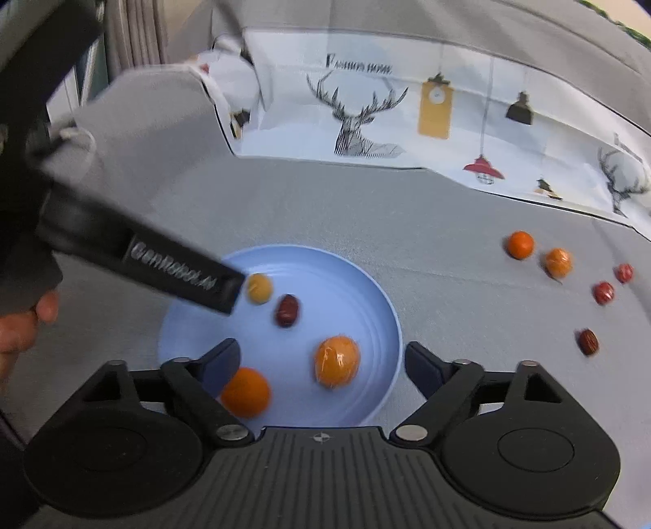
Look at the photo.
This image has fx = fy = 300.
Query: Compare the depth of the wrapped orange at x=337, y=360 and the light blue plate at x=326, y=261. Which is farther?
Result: The light blue plate sits farther back.
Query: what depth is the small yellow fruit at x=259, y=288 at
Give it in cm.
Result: Close to 27.1 cm.
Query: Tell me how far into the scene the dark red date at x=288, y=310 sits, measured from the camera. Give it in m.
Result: Depth: 0.256 m.
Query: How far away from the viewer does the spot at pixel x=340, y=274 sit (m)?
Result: Looks like 0.291 m.
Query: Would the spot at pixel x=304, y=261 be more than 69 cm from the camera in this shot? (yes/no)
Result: no
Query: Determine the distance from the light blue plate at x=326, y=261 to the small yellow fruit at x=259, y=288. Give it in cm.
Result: They're about 7.0 cm apart.
